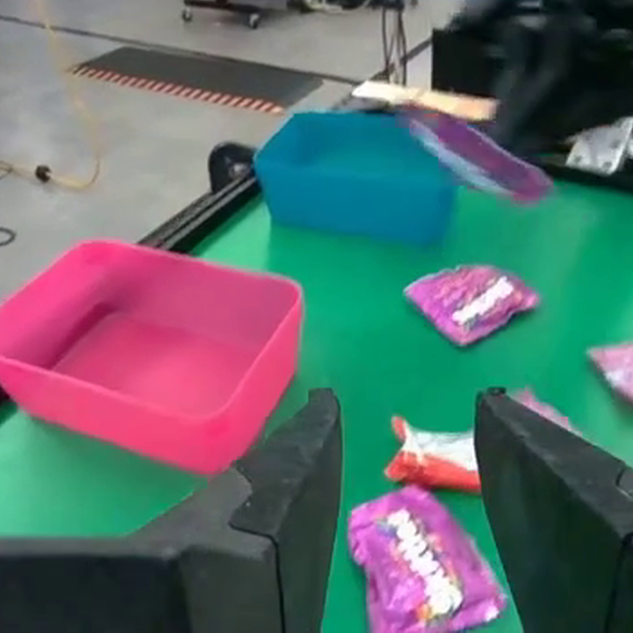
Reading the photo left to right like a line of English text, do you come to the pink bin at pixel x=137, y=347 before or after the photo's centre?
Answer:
before
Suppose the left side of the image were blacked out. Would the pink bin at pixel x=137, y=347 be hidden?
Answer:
yes
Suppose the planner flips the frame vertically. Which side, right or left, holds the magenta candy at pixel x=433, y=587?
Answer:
right
